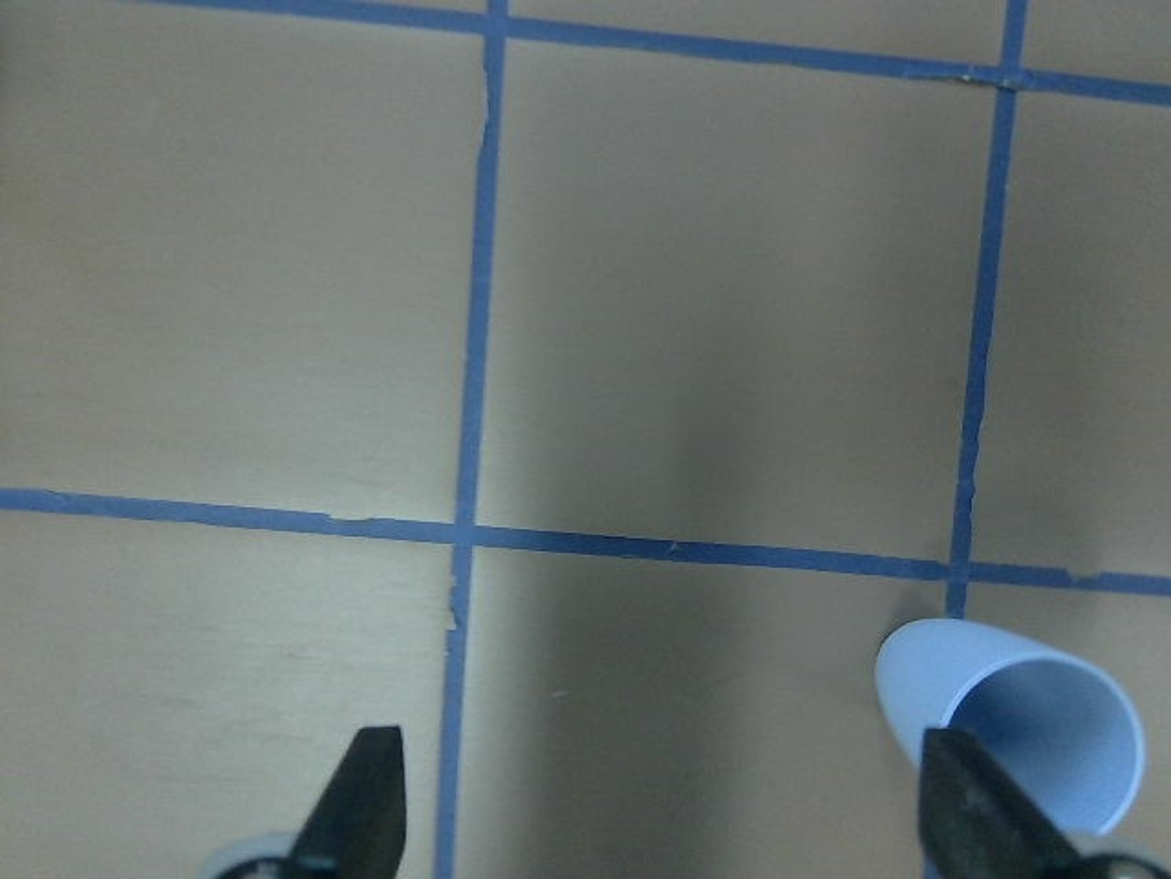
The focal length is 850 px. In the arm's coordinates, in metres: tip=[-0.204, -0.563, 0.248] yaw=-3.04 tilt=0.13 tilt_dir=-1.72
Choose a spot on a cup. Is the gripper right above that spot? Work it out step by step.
Cup: pixel (998, 696)
Where the gripper would land: (604, 568)
Gap right in the image: about 0.185 m
Gap up in the image: about -0.064 m
Image right, in the arm's axes = (cos(yaw), sin(yaw)) = (cos(-3.04), sin(-3.04)) = (-0.995, -0.101)
Image up, in the arm's axes = (-sin(yaw), cos(yaw)) = (0.101, -0.995)
Move = gap right * image right + gap up * image up = 0.185 * (-0.995, -0.101) + (-0.064) * (0.101, -0.995) = (-0.191, 0.045) m
New position = tip + move = (-0.204, -0.563) + (-0.191, 0.045) = (-0.395, -0.518) m
Length of the move = sqrt((-0.191)^2 + 0.045^2) = 0.196 m
Lined up (within 0.02 m)? 0.196 >= 0.02, so no
